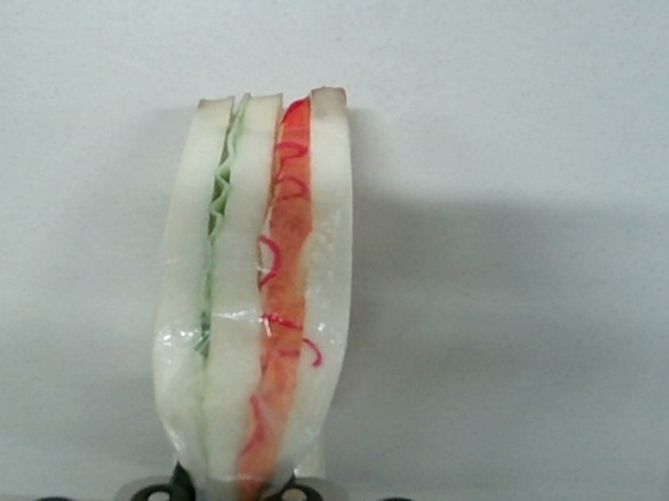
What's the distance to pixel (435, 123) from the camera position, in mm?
211 mm
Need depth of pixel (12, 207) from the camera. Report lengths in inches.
8.3 in
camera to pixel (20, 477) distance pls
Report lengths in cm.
24.2 cm
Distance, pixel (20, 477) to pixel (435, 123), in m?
0.228 m
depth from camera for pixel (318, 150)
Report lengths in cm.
16.5 cm
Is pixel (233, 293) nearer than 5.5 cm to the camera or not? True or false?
False
